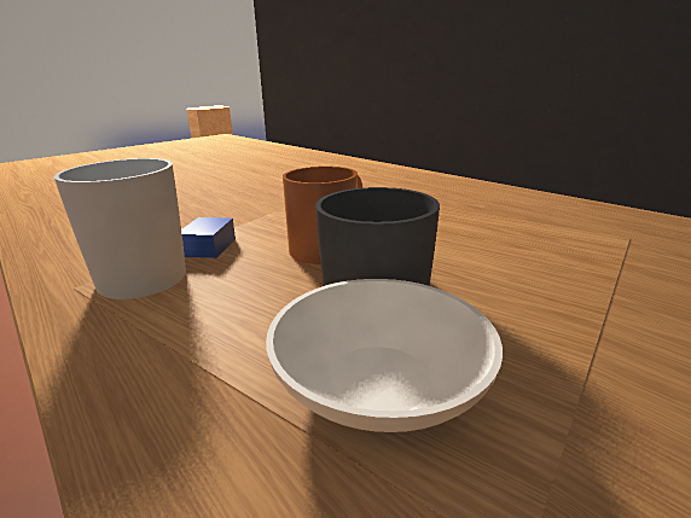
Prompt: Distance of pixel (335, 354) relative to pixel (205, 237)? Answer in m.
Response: ~0.220m.

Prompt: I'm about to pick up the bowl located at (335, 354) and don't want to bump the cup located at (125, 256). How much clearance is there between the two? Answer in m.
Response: ~0.151m.

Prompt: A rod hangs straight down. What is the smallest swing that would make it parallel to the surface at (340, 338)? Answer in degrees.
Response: ~58°.

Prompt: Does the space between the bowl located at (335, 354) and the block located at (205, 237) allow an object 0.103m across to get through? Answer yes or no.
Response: Yes.

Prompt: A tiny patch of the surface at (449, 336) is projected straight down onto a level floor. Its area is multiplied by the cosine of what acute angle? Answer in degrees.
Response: ~43°.

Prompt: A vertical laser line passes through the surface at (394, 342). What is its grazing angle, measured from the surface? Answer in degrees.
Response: ~62°.

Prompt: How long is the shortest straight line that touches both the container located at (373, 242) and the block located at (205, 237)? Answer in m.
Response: ~0.128m.

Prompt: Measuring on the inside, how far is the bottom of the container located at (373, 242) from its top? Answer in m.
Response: ~0.069m.

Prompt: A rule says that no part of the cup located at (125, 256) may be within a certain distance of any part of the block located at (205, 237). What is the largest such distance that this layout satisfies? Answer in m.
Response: ~0.011m.

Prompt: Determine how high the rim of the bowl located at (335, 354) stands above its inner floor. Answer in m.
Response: ~0.034m.

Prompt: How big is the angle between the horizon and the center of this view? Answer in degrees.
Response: ~25°.

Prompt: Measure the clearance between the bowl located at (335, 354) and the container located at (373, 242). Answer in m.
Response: ~0.009m.

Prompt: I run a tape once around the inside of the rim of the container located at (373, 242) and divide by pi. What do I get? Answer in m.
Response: ~0.091m.

